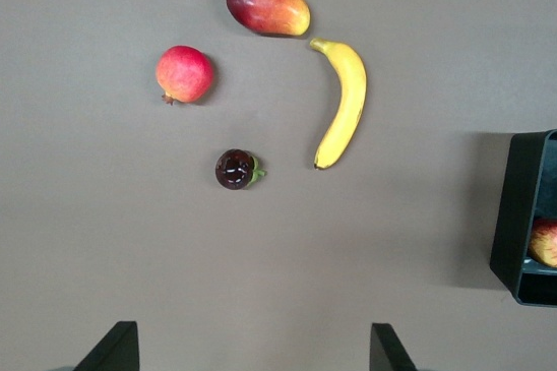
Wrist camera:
If the banana tows the plain red round fruit at 185,73 behind it, which way is the pair heading in the image, right or left?

right

Imagine showing someone this image flipped left-to-right; which object would they see farther right, the plain red round fruit at 185,73 or the banana?

the plain red round fruit

